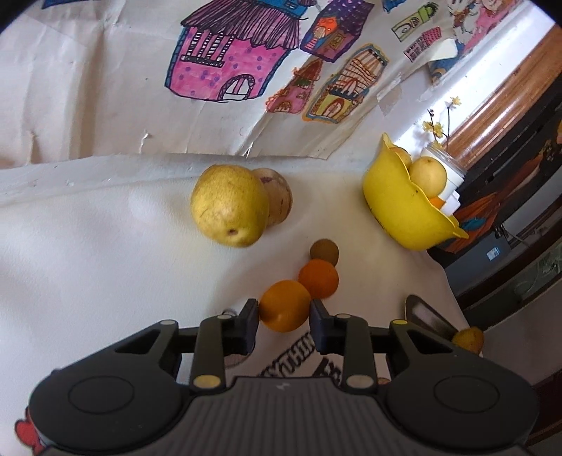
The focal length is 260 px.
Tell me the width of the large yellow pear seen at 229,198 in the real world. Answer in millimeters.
53

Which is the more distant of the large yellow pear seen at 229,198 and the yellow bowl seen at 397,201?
yellow bowl

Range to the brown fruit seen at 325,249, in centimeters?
23

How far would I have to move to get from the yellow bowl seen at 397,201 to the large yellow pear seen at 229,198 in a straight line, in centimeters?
28

